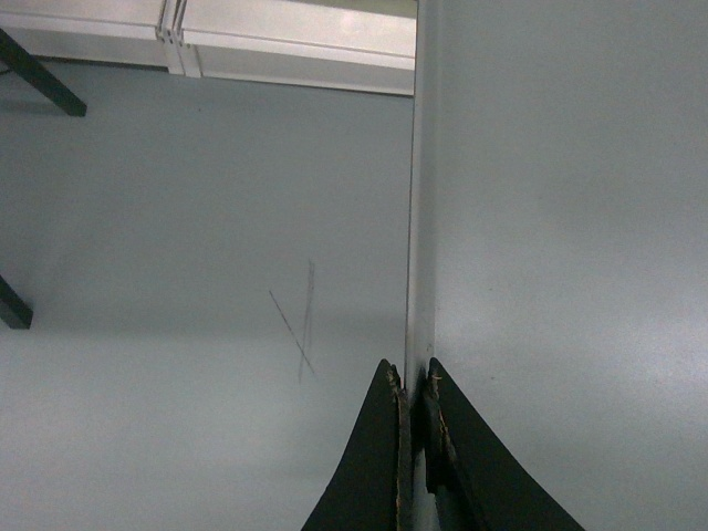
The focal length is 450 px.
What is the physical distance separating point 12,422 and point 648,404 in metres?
1.057

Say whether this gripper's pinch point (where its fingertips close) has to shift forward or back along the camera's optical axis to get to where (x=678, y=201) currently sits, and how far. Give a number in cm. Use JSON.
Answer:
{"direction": "forward", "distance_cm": 2.4}

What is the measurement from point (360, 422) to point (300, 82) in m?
1.239

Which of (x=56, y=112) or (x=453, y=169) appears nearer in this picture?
(x=453, y=169)

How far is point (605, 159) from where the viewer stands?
12.4 centimetres

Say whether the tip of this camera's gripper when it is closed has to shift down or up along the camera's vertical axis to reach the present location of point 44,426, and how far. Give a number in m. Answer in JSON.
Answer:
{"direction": "down", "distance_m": 0.265}

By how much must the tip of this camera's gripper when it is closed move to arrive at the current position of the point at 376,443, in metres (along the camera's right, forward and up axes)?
(-0.007, -0.027, -0.005)

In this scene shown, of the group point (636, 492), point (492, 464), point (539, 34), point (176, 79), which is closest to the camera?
point (492, 464)

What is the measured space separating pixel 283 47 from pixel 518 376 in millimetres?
1163

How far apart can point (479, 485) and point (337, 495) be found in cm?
2.1

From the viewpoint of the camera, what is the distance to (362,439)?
7.3cm

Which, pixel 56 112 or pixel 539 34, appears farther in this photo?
pixel 56 112

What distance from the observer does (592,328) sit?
0.111m

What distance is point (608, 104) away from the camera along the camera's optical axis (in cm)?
12.9

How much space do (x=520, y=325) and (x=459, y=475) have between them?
5.0cm

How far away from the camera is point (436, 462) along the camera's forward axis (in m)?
0.080

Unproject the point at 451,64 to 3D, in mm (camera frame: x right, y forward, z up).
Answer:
(24, 126, 59)

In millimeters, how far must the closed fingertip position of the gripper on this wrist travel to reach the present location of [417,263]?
30

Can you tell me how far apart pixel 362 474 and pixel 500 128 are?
9.7 centimetres

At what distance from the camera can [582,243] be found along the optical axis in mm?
117

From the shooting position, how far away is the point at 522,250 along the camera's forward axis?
11.4cm

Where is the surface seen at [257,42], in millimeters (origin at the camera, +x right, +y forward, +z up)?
(-261, 1076, 561)

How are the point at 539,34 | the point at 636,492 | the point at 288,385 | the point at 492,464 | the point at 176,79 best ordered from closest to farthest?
the point at 492,464 < the point at 636,492 < the point at 539,34 < the point at 288,385 < the point at 176,79

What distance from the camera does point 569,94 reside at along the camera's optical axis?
128mm

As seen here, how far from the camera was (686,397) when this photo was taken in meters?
0.111

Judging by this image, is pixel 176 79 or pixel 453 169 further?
pixel 176 79

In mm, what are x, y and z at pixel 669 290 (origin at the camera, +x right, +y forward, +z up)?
(80, 117, -4)
